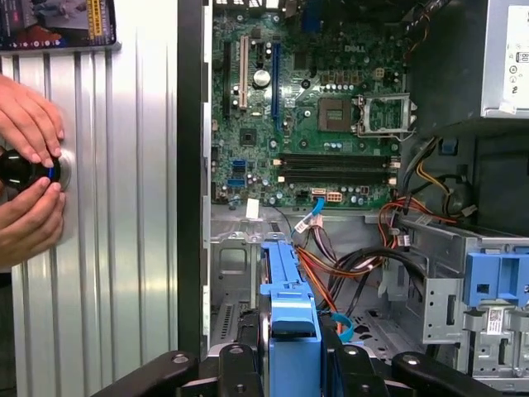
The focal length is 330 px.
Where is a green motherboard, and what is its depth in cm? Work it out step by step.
Pixel: (287, 148)
Opposite edges: (304, 205), (310, 33)
Size in the image = sqrt((310 - 304)**2 + (205 - 33)**2) = 172 px
True size ~ 21.9 cm
Distance from the camera = focal length * true size / size in the image = 330 * 21.9 / 172 = 42.0 cm
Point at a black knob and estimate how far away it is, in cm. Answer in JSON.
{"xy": [19, 174], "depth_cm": 38.8}
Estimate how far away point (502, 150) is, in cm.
38.9
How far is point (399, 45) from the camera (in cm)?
41.3
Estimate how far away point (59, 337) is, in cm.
46.0
